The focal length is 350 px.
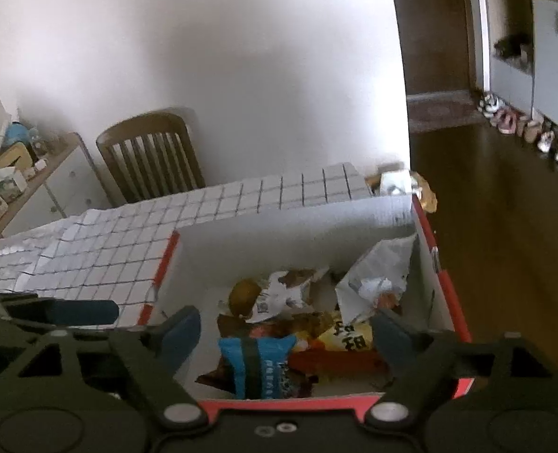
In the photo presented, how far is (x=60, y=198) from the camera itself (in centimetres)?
113.9

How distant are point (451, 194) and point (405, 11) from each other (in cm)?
165.7

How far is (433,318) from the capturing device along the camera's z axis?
308 millimetres

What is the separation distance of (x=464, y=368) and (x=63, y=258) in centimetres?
75.8

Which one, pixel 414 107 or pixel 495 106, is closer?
pixel 495 106

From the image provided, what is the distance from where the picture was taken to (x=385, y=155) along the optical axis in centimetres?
135.1

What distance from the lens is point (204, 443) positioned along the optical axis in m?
0.048

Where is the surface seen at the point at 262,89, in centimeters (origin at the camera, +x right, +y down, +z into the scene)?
(-6.1, -49.5, 120.2)

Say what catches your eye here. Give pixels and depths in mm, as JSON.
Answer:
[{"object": "chair", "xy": [149, 158], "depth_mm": 1346}]

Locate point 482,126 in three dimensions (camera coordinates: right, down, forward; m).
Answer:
(1.486, -0.742, 2.190)

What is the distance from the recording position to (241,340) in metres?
0.300

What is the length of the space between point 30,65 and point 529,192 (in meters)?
2.499

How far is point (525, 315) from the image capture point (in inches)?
41.36

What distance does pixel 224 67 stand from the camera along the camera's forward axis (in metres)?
1.150

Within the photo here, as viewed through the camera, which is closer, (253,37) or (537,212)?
(253,37)

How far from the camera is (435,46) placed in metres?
2.450

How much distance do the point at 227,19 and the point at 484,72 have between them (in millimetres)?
2400

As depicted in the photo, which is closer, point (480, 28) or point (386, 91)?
point (386, 91)
